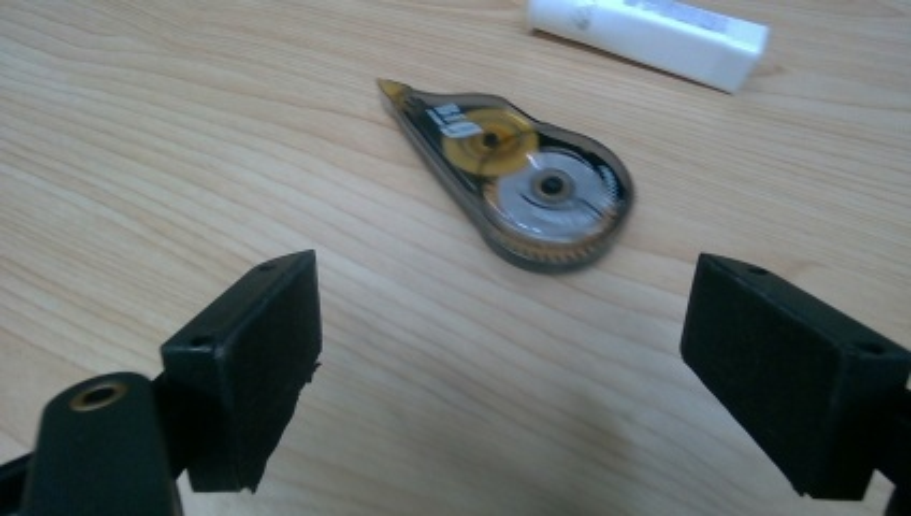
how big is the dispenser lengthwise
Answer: around 83 mm
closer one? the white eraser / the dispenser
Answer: The closer one is the dispenser.
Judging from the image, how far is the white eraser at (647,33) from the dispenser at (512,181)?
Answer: I get 93 mm.
